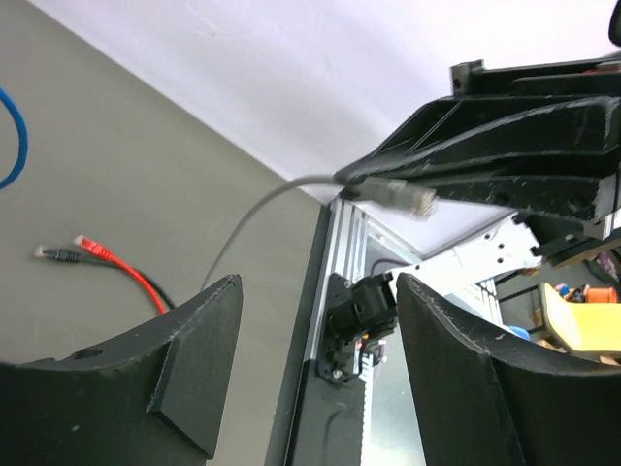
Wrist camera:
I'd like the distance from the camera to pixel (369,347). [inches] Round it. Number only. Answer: 26
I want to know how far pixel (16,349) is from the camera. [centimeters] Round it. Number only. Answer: 37
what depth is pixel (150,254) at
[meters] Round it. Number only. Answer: 0.51
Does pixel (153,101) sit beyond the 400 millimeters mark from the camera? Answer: yes
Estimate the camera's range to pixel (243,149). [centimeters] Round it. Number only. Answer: 73
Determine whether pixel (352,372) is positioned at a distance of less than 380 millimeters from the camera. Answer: no
